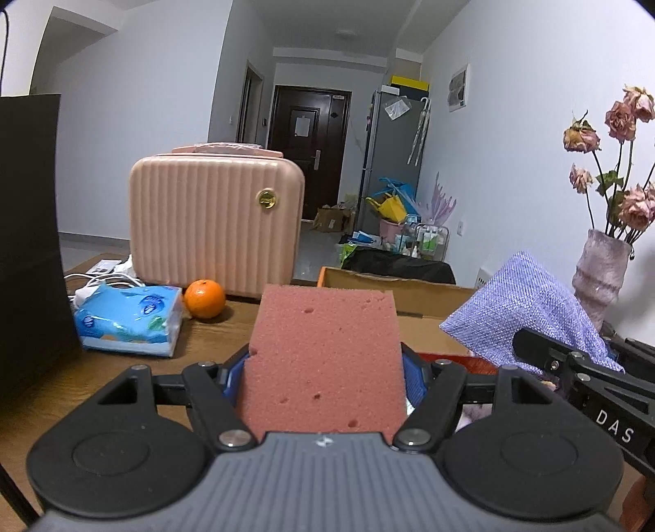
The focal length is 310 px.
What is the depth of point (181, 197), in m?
0.441
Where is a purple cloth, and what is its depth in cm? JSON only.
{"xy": [528, 311], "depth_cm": 16.3}
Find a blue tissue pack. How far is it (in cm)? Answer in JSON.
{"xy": [129, 319], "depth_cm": 31.7}
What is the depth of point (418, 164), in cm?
285.0
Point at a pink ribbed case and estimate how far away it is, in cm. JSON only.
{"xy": [215, 217], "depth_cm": 45.5}
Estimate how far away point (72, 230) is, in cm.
263.3
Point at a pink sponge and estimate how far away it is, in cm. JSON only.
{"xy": [323, 352], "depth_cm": 12.7}
